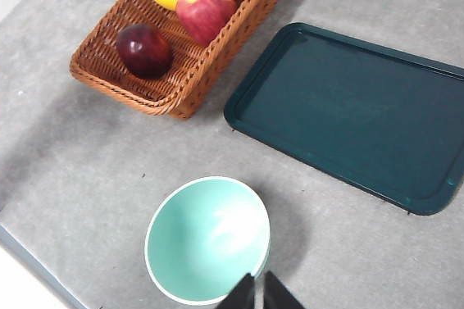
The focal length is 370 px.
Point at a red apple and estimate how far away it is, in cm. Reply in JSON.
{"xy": [144, 49], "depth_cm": 45.3}
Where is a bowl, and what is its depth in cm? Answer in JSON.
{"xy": [207, 233], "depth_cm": 39.3}
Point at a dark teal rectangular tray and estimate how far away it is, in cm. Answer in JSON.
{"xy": [395, 123], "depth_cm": 38.4}
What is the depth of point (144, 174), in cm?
45.2
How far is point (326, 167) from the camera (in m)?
0.382
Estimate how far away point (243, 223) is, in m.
0.389
